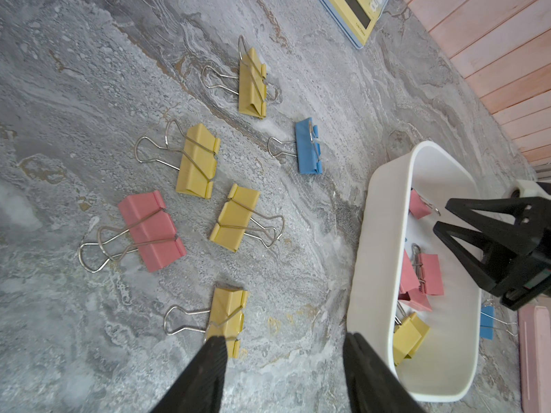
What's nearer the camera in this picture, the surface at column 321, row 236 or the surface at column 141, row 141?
surface at column 141, row 141

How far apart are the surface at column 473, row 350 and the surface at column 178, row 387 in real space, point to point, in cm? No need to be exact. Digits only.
33

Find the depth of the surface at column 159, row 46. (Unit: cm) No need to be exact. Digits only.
19

